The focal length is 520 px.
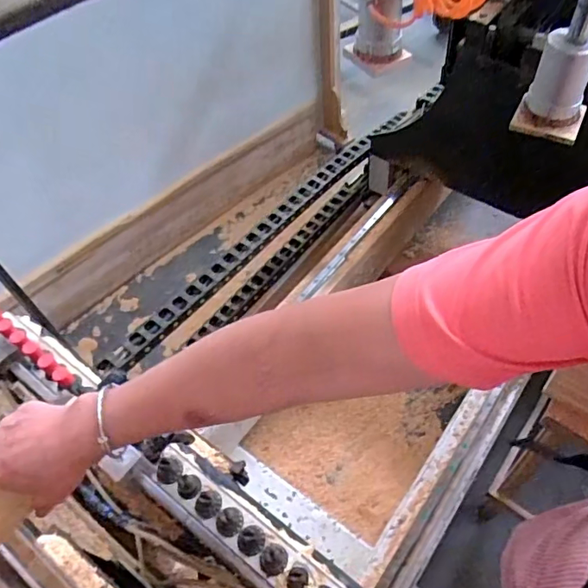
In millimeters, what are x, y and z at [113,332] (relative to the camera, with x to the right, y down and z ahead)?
(-562, 121, 1673)

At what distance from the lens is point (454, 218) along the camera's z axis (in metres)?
1.83

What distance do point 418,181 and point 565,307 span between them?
1442 mm

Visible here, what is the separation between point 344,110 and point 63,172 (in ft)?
3.86

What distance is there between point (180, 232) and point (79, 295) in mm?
385

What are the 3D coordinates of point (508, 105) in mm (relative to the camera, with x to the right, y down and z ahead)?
(598, -523, 1384)

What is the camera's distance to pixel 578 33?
2.048 feet

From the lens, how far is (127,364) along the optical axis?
4.082 ft

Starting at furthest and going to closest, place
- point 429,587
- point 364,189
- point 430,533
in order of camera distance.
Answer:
point 364,189 → point 429,587 → point 430,533

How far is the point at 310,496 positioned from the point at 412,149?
42.11 inches

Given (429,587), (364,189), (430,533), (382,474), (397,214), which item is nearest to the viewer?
(430,533)

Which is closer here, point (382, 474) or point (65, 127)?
point (382, 474)

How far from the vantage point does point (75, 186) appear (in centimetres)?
193.4

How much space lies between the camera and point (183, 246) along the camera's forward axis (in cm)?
184.3

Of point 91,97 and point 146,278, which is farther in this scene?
point 146,278

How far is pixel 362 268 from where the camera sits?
155.5 centimetres

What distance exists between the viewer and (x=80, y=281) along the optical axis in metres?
1.68

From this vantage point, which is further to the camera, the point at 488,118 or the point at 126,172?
the point at 126,172

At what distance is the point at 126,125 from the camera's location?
169.4 cm

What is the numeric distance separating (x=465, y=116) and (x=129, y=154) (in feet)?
3.76

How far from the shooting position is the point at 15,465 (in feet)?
1.42

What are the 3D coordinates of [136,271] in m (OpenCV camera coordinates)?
(-0.524, -0.077, 1.782)

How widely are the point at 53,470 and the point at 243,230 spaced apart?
156.1 cm
